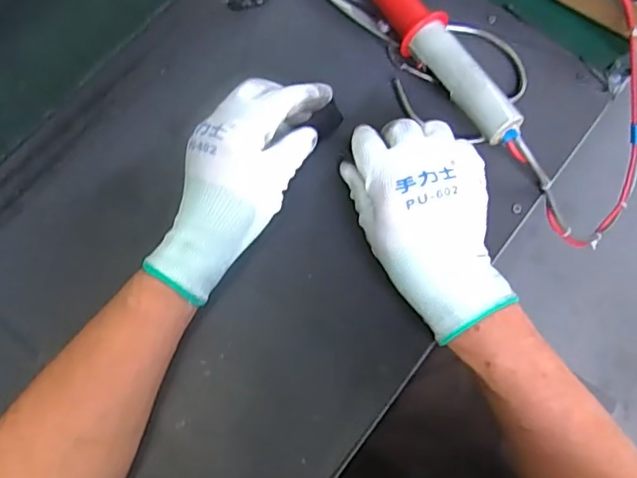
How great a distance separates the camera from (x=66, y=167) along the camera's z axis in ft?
1.452

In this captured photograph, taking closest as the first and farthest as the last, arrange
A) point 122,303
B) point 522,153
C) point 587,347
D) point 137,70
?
1. point 122,303
2. point 522,153
3. point 137,70
4. point 587,347

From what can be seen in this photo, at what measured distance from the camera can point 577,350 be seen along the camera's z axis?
119.1 cm

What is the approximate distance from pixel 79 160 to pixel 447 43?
30.3cm

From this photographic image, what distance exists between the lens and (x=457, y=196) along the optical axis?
0.367 meters

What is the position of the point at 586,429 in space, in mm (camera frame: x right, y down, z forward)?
(166, 117, 352)

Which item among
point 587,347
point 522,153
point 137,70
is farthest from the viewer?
point 587,347

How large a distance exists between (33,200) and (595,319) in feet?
3.706

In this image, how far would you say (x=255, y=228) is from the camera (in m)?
0.382

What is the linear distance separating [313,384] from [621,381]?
39.68 inches

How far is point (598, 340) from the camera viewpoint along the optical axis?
1.189 m

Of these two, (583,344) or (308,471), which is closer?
(308,471)

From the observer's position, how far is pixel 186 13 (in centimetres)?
47.5

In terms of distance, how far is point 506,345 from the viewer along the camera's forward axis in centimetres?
36.5

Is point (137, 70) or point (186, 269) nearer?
point (186, 269)

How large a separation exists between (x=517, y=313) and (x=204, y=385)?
22.2cm

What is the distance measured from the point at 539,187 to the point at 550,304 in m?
0.850

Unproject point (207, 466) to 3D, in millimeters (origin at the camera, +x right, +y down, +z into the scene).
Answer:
(-76, 154, 392)

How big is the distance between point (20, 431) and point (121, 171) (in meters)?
0.198

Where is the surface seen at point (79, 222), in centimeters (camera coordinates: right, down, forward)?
(-18.3, -1.4, 43.1)

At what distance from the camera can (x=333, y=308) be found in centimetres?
41.1

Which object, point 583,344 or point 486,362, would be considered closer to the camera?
point 486,362

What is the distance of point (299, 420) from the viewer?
397 mm
